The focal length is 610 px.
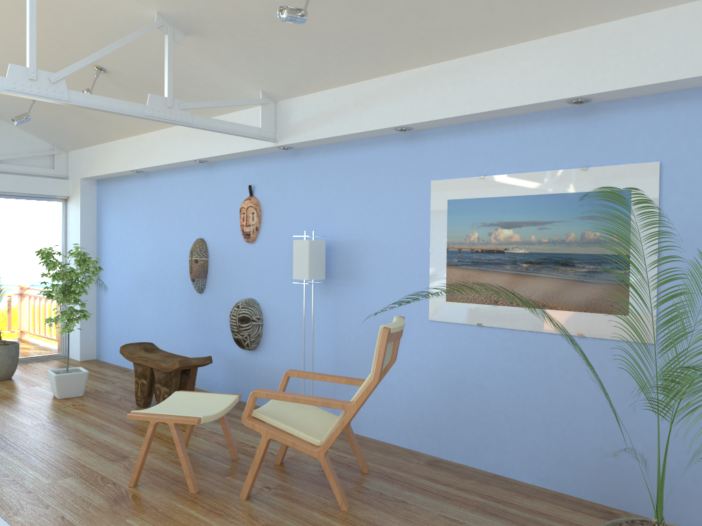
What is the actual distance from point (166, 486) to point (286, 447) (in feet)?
2.51

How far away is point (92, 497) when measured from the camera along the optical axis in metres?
3.34

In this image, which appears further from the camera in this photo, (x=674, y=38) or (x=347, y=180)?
(x=347, y=180)

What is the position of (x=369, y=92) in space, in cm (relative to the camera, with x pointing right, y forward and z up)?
(12, 418, 117)

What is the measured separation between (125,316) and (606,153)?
18.2ft

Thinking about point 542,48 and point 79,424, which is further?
point 79,424

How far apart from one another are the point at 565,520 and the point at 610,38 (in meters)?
2.47

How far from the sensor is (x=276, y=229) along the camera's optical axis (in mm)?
5157

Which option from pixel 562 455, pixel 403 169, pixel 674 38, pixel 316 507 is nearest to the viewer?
pixel 674 38

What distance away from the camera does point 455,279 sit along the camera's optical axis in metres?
3.94

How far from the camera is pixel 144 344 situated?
18.4 feet

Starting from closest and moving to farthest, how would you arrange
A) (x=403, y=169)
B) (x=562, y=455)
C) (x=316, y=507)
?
(x=316, y=507) → (x=562, y=455) → (x=403, y=169)

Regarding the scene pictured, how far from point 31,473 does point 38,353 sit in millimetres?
4151

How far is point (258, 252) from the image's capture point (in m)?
5.32

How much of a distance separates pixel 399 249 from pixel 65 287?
330 centimetres

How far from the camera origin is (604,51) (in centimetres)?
310

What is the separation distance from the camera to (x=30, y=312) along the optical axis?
24.0 ft

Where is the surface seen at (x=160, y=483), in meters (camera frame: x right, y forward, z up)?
(-1.12, 3.55, -1.29)

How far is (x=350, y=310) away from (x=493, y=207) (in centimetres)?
140

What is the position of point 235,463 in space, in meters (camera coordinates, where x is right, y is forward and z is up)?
(-0.74, 3.90, -1.29)

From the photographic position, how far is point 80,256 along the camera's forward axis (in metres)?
5.55

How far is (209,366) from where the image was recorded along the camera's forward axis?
19.2 ft
